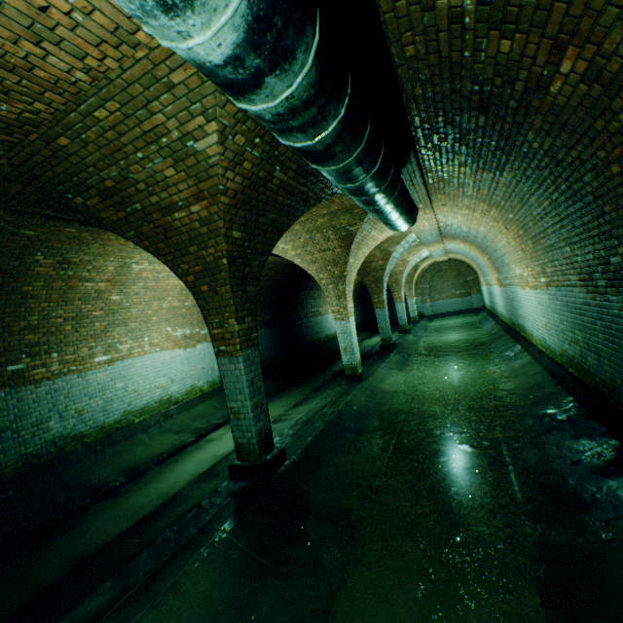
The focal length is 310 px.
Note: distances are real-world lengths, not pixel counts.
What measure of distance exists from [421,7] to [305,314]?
15619 mm

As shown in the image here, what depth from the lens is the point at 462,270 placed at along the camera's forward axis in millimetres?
25328

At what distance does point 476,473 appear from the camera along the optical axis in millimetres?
4504

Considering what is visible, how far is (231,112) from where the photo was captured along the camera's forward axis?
2877 mm

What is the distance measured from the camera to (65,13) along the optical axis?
1954 mm

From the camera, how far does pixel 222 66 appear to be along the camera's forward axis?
139 centimetres

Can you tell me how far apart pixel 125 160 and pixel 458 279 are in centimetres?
2671

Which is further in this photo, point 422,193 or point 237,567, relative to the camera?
point 422,193

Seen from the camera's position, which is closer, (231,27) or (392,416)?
(231,27)

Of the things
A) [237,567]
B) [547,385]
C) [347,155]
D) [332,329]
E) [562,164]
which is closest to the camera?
[347,155]

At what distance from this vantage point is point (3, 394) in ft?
19.2

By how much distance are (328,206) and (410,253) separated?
10709 millimetres

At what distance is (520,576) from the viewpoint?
2857 mm

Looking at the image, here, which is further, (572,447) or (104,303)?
(104,303)

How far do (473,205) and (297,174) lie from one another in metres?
5.04

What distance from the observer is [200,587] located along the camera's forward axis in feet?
9.52

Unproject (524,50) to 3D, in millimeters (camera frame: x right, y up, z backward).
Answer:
(1631, 2004, -2389)

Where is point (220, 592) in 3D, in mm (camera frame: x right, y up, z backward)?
(-850, -2624, -2910)

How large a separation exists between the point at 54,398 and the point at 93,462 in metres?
1.61

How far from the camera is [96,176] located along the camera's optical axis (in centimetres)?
351

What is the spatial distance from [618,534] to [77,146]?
20.9 feet

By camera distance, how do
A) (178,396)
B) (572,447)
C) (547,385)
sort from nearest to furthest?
(572,447), (547,385), (178,396)

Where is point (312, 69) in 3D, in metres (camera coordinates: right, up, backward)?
(0.01, 1.25, -1.61)
